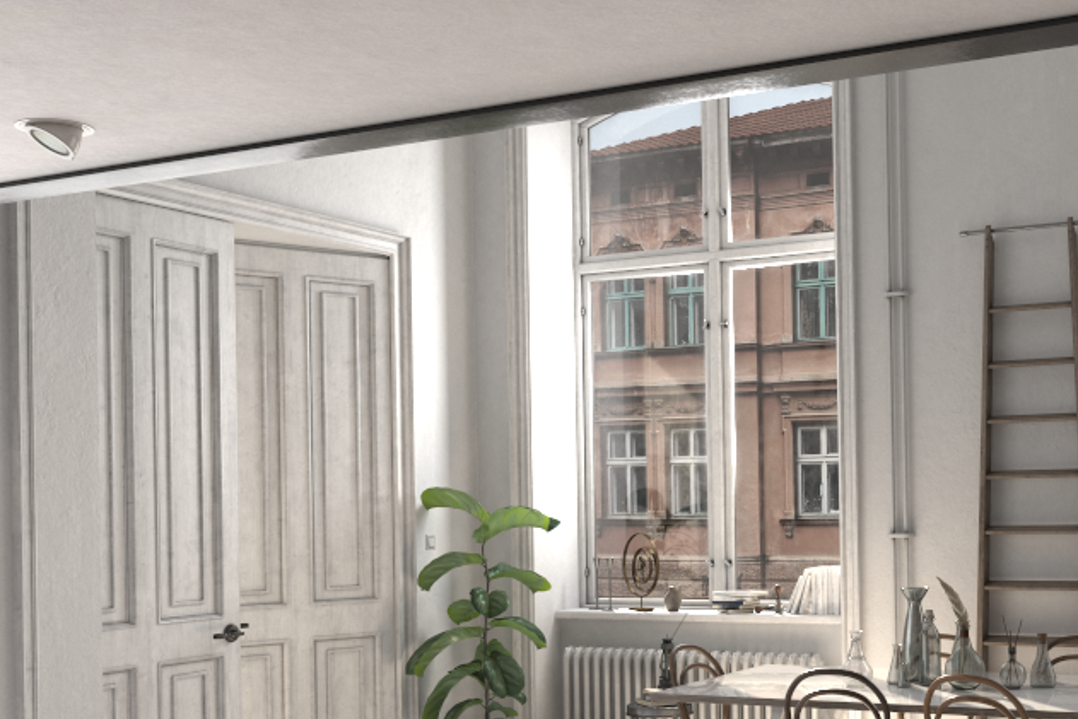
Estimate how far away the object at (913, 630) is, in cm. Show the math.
Edge pixels: (912, 585), (916, 684)
Real span ≈ 40.7 cm
Span in the image = √((916 - 912)² + (684 - 585)²) = 99 px
Focal length ≈ 1510 px
Depth = focal length × real span / span in the image = 1510 × 40.7 / 99 = 620.8 cm
